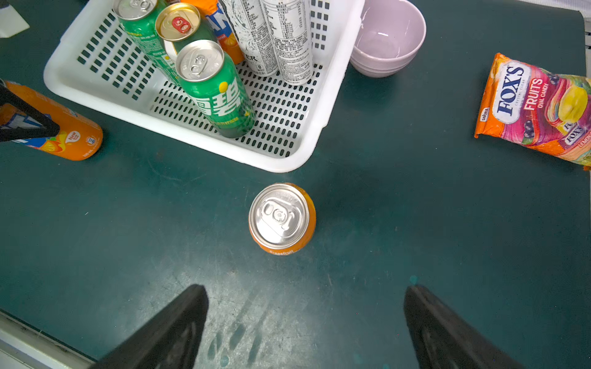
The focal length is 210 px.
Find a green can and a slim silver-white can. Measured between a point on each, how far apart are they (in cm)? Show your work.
Green can: at (210, 80), depth ≈ 22.7 cm
Slim silver-white can: at (243, 12), depth ≈ 24.9 cm
Offset in the image plane ≈ 9.2 cm
Depth offset = 24.9 − 22.7 = 2.2 cm
Straight-line distance = √(offset in the image plane² + depth offset²) = √(9.2² + 2.2²) = 9.5 cm
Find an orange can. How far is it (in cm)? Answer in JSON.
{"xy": [282, 214], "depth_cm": 18.8}
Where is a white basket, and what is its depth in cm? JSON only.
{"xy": [99, 71], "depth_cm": 29.5}
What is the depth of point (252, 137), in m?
0.337
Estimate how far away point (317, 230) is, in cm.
29.8
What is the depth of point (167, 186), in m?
0.326
